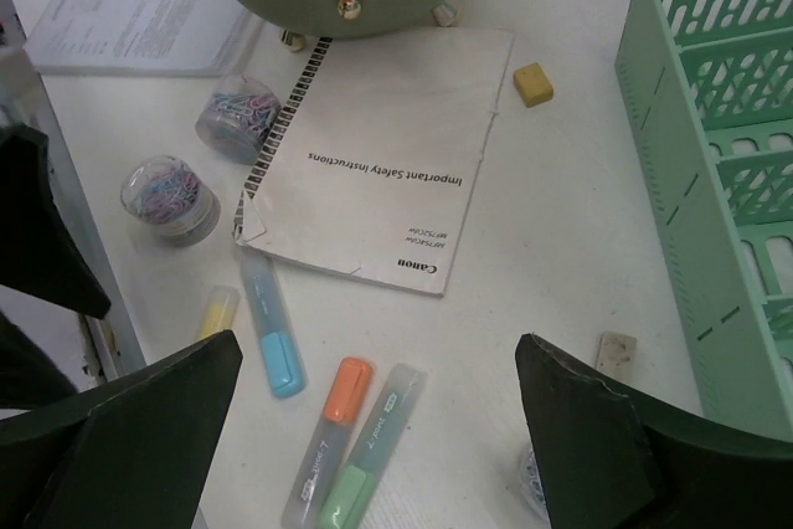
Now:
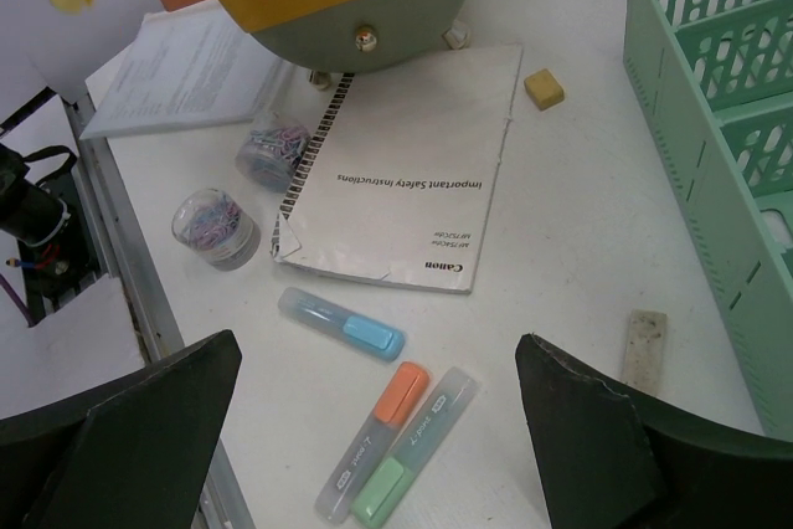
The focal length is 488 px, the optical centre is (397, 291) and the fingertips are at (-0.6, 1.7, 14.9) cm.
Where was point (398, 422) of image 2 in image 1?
[350, 422]
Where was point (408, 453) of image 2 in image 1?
[368, 458]
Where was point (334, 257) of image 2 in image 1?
[301, 245]
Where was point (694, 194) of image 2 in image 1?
[676, 220]
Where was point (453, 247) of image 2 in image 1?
[428, 246]
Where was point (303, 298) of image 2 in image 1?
[266, 287]
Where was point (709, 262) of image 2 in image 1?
[682, 290]
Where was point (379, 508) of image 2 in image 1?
[346, 520]
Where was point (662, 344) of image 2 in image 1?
[629, 368]
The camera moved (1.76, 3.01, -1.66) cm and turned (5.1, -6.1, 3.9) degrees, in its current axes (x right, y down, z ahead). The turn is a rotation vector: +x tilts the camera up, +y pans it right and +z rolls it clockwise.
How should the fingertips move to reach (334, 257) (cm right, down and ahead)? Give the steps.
Same point in image 1: (301, 245)
Lens distortion: small
Without the rotation = (301, 245) rotated by (-5.1, 6.1, -3.9) degrees = (353, 294)
Shift in y = 294 − 257 = 37 px
Pixels from centre = 294 − 291 = 3 px
Depth = (focal length × move down − pixels from centre × move ahead) ÷ shift = (488 × 3.01 − 3 × (-1.66)) ÷ 37 = (1468.88 − (-4.98)) ÷ 37 = 1473.86 ÷ 37 = 39.8 cm
Right of the camera = (x − centre x) × depth ÷ focal length = (334 − 397) × 39.8 ÷ 488 = -5.1 cm
Down from the camera = (y − centre y) × depth ÷ focal length = (257 − 291) × 39.8 ÷ 488 = -2.8 cm
Offset = (right, down, depth) − fingertips = (-5.1, -2.8, 39.8) − (-0.6, 1.7, 14.9) = (-4.5, -4.5, 24.9) cm
If I closed now, would that point be between the fingertips? no
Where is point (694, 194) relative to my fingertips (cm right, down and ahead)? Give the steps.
Same point in image 1: (676, 220)
Lens distortion: small
Without the rotation = (676, 220) rotated by (-5.1, 6.1, -3.9) degrees = (741, 239)
Shift in x = 741 − 694 = 47 px
Pixels from centre = 741 − 397 = 344 px
Depth = (focal length × move right − pixels from centre × move ahead) ÷ shift = (488 × 1.76 − 344 × (-1.66)) ÷ 47 = (858.88 − (-571.04)) ÷ 47 = 1429.92 ÷ 47 = 30.4 cm
Right of the camera ≈ 18.7 cm
Down from the camera ≈ -6.1 cm
Offset = (right, down, depth) − fingertips = (18.7, -6.1, 30.4) − (-0.6, 1.7, 14.9) = (19.3, -7.8, 15.5) cm
If I closed now, would that point be between the fingertips? no
